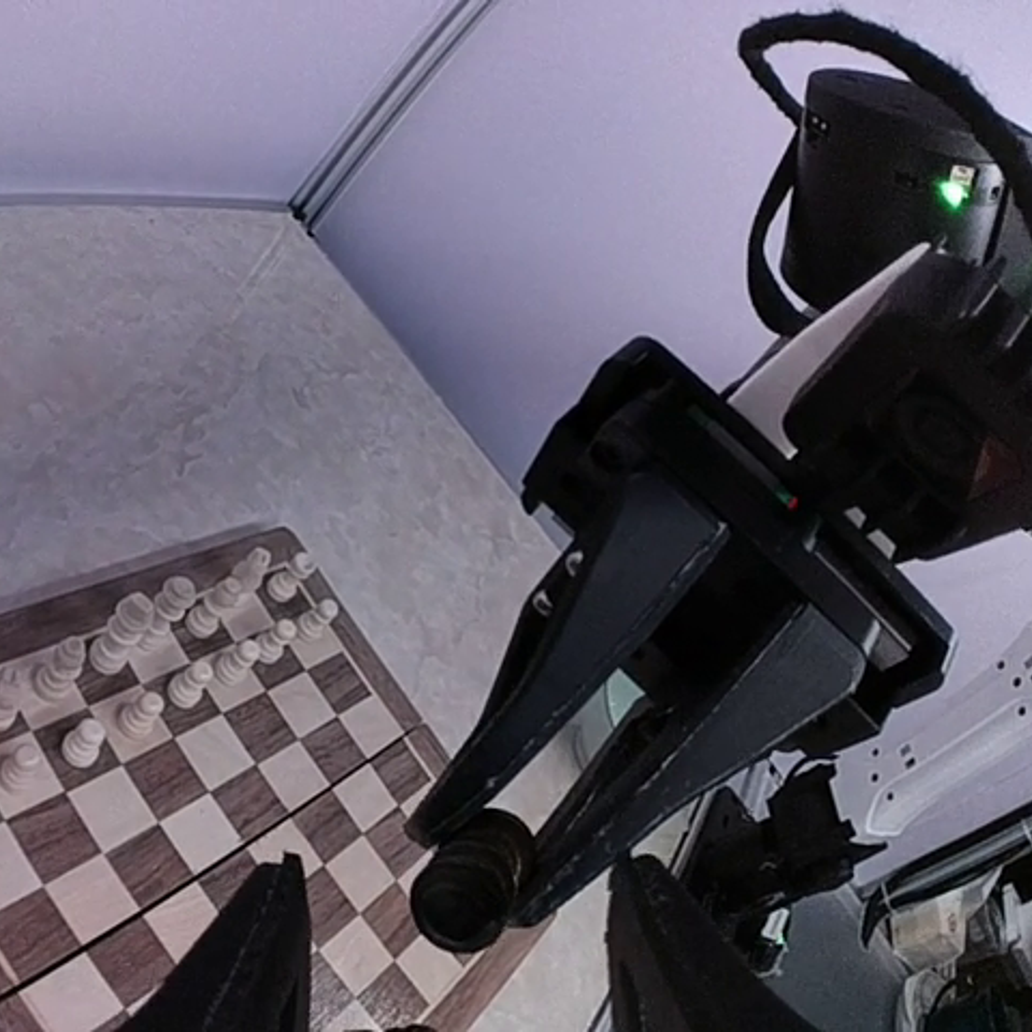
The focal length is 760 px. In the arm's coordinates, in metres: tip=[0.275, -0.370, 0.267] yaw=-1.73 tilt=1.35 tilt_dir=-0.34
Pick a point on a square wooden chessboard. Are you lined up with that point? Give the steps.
Square wooden chessboard: pixel (61, 912)
Where the gripper would land if lowered vertically: (57, 1018)
Offset right in the picture ≈ -0.012 m
Offset up in the picture ≈ 0.041 m
Picture right, in the arm's axes = (cos(yaw), sin(yaw)) = (cos(-1.73), sin(-1.73)) = (-0.159, -0.987)
Picture up, in the arm's axes = (-sin(yaw), cos(yaw)) = (0.987, -0.159)
Move = offset right × picture right + offset up × picture up = -0.012 × (-0.159, -0.987) + 0.041 × (0.987, -0.159) = (0.042, 0.005) m
Goal = tip + move = (0.275, -0.370) + (0.042, 0.005) = (0.317, -0.365) m
Distance to move = √(0.042² + 0.005²) = 0.042 m
Lined up (within 0.02 m)? 0.042 ≥ 0.02, so no
